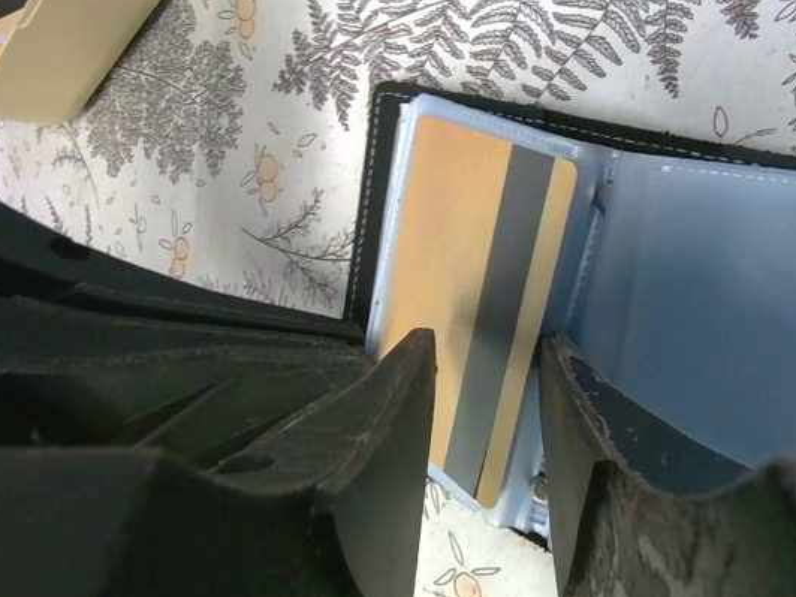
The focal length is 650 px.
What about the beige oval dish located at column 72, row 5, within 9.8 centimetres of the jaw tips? No
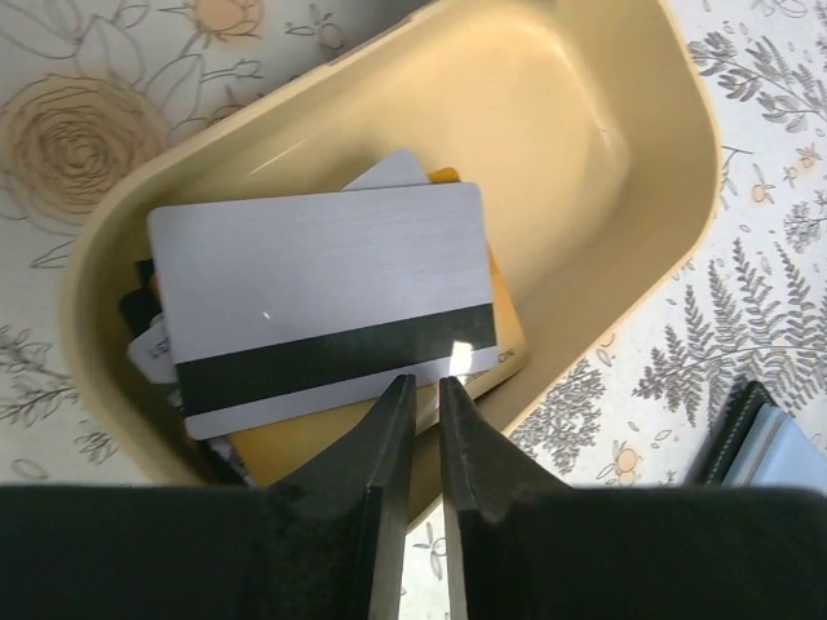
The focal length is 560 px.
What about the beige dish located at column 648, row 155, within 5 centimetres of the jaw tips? No
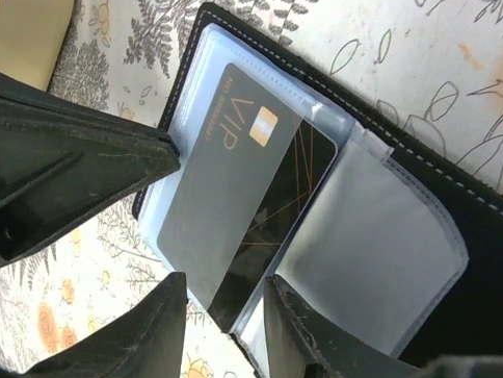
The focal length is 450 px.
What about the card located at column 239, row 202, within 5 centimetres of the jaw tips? Yes
